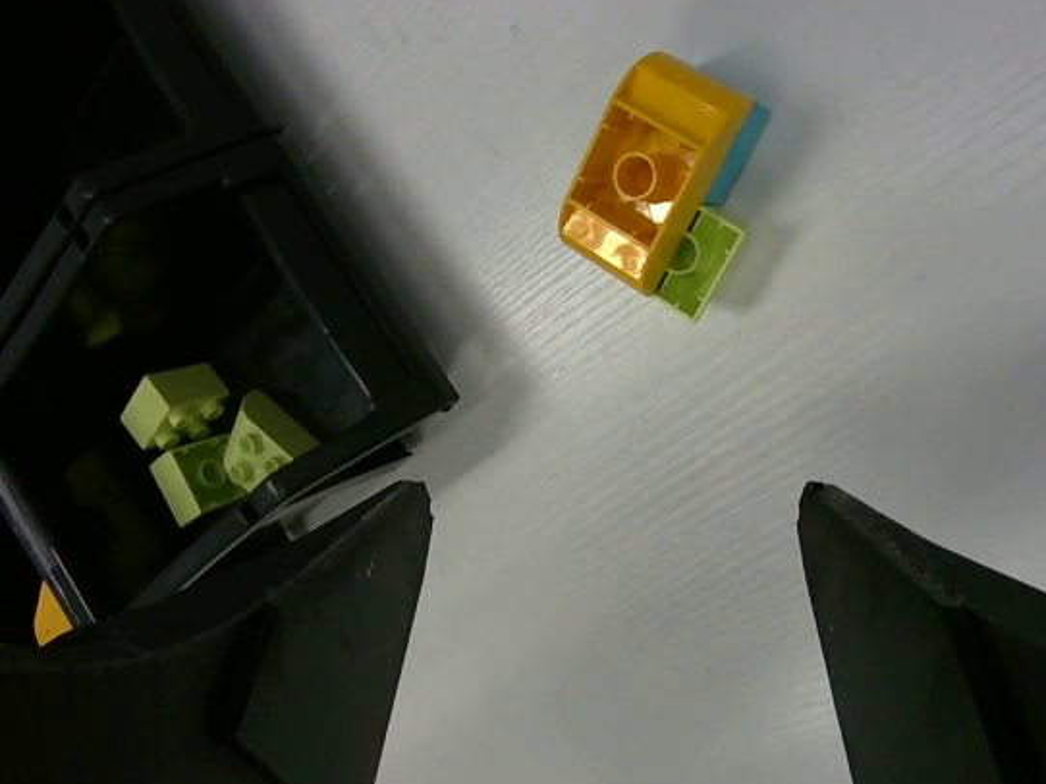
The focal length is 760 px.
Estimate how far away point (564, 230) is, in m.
0.226
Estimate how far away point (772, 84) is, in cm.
22.7
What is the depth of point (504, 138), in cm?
26.8
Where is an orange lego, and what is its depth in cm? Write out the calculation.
Pixel: (670, 124)
Edge pixels: (597, 261), (699, 72)
Apparent size = √((699 - 597)² + (261 - 72)²) = 215 px
True size ≈ 5.8 cm
Depth = focal length · true size / apparent size = 760 · 5.8 / 215 = 20.5 cm
